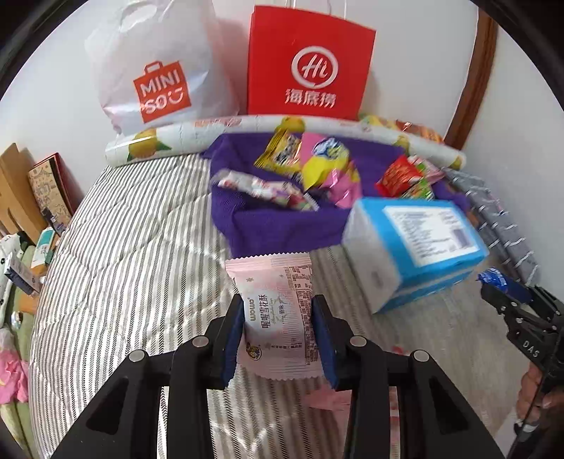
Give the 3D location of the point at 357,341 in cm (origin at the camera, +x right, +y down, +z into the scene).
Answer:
(3.2, 3.8, 7.6)

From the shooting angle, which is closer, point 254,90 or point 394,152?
point 254,90

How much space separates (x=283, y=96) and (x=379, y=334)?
39.2cm

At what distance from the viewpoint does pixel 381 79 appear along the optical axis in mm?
389

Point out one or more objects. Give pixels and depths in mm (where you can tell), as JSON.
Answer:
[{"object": "red paper bag", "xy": [307, 64], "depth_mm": 277}, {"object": "purple towel", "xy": [282, 226], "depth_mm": 186}, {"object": "fruit-print roll", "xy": [159, 145], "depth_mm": 286}, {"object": "white shopping bag", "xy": [155, 71]}, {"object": "pink snack packet", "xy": [273, 282], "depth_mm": 120}]

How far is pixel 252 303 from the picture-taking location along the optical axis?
0.114 meters

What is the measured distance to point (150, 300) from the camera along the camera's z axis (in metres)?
0.161

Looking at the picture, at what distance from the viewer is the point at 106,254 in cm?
18.4

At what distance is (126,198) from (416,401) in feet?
1.134

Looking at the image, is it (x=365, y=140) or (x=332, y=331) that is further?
(x=365, y=140)

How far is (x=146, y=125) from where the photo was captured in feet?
0.905

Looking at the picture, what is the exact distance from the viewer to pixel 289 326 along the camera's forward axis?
11.0cm

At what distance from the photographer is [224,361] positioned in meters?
0.070

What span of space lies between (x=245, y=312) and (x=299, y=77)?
1.264 feet

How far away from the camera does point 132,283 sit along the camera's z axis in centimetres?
16.8

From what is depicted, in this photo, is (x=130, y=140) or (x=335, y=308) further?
(x=130, y=140)

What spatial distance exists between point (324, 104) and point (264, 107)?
115 millimetres

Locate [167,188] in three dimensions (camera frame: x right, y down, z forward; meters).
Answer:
(-0.150, -0.077, 0.262)
